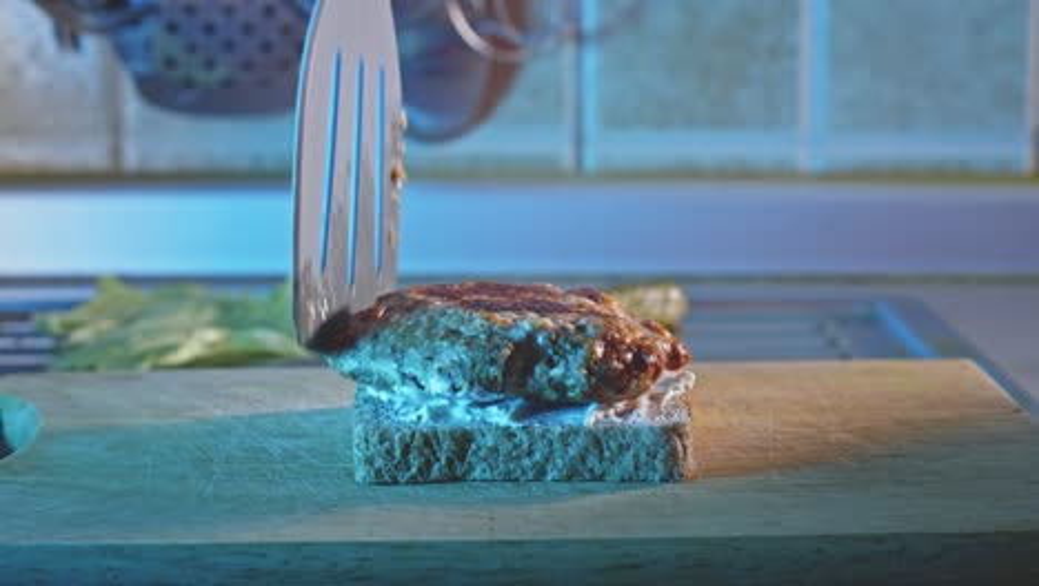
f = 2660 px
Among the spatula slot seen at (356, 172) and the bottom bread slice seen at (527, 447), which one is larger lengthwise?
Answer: The bottom bread slice.
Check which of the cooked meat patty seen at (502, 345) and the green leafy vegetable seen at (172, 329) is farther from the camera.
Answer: The green leafy vegetable.
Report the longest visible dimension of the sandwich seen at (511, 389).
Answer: 0.110 meters.
